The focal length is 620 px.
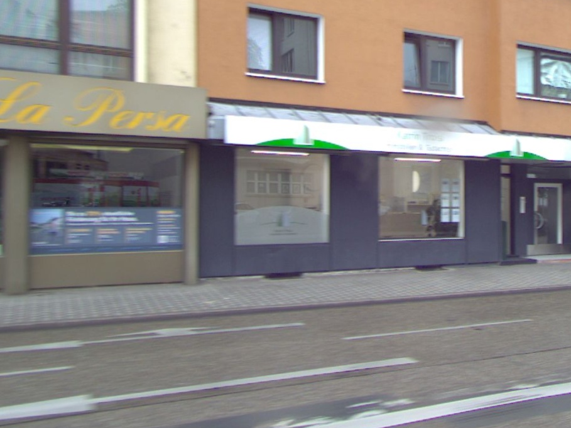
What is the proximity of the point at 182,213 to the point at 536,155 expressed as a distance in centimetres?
955

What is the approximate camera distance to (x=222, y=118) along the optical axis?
11.8 m

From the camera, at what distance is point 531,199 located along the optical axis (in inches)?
660

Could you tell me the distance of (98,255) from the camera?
39.6ft

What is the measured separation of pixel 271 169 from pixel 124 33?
6917mm

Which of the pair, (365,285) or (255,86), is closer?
(365,285)

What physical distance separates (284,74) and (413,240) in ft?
15.4

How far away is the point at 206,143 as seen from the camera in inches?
496

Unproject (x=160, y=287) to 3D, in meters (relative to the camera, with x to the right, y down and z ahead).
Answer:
(-2.14, 1.23, 11.51)

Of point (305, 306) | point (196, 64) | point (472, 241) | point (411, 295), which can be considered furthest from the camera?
point (472, 241)

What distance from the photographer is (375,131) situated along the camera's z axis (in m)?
12.7

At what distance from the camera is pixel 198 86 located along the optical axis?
11685 mm

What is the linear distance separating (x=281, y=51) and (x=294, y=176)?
5522 mm

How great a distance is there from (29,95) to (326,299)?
5781mm

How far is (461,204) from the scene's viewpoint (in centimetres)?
1486

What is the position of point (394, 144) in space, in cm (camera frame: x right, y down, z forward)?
(231, -142, 1293)

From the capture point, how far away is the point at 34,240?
11.8 metres

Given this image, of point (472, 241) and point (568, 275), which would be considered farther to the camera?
point (472, 241)

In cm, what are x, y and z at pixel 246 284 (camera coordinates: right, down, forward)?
(-67, 125, 1174)

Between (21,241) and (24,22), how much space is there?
3.74 m

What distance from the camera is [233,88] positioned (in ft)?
41.6

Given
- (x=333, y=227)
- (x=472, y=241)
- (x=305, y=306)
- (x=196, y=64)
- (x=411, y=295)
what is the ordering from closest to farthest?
1. (x=305, y=306)
2. (x=411, y=295)
3. (x=196, y=64)
4. (x=333, y=227)
5. (x=472, y=241)
